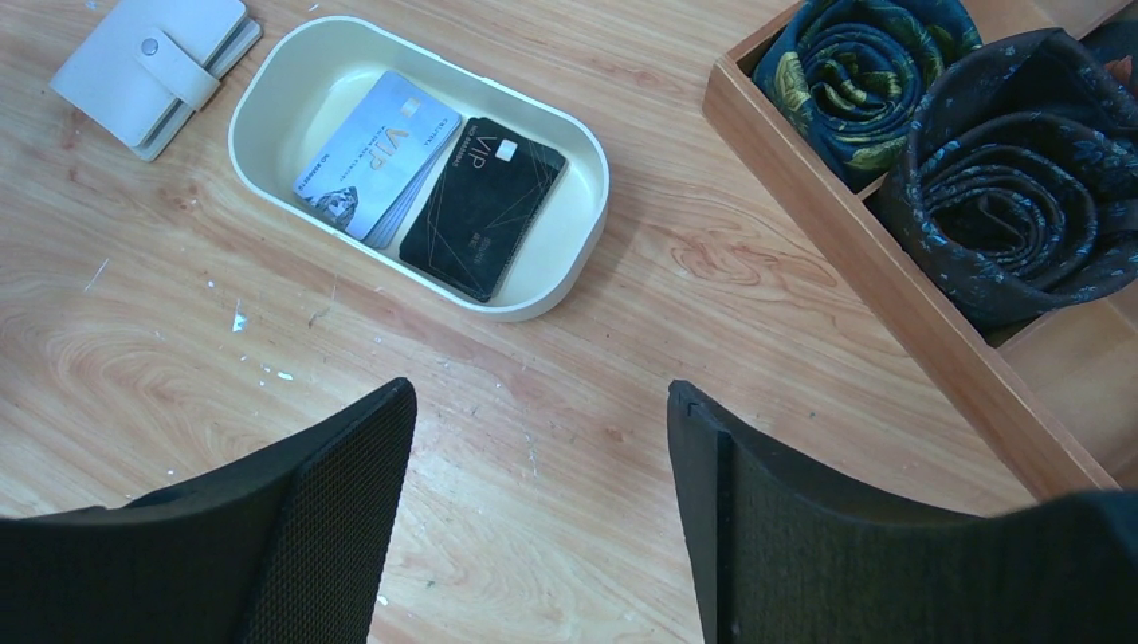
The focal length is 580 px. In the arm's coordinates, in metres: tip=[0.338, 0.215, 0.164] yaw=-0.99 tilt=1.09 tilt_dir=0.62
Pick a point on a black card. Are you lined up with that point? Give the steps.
Black card: at (460, 244)
Going straight down, the gripper lands at: (575, 419)
Gap right in the image ≈ -0.058 m
Gap up in the image ≈ 0.088 m
Image right, in the arm's axes = (cos(yaw), sin(yaw)) = (cos(-0.99), sin(-0.99)) = (0.549, -0.836)
Image up, in the arm's axes = (-sin(yaw), cos(yaw)) = (0.836, 0.549)
Move = gap right × image right + gap up × image up = -0.058 × (0.549, -0.836) + 0.088 × (0.836, 0.549) = (0.042, 0.097) m
Goal = tip + move = (0.338, 0.215) + (0.042, 0.097) = (0.380, 0.312) m
Length of the move = √(0.042² + 0.097²) = 0.106 m
Lined up (within 0.02 m)? 0.106 ≥ 0.02, so no
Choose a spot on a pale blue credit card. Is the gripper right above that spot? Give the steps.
Pale blue credit card: at (392, 134)
Going straight down, the gripper lands at: (575, 419)
Gap right in the image ≈ -0.097 m
Gap up in the image ≈ 0.151 m
Image right, in the arm's axes = (cos(yaw), sin(yaw)) = (cos(-0.99), sin(-0.99)) = (0.549, -0.836)
Image up, in the arm's axes = (-sin(yaw), cos(yaw)) = (0.836, 0.549)
Move = gap right × image right + gap up × image up = -0.097 × (0.549, -0.836) + 0.151 × (0.836, 0.549) = (0.073, 0.164) m
Goal = tip + move = (0.338, 0.215) + (0.073, 0.164) = (0.411, 0.379) m
Length of the move = √(0.073² + 0.164²) = 0.180 m
Lined up (within 0.02 m)? 0.180 ≥ 0.02, so no
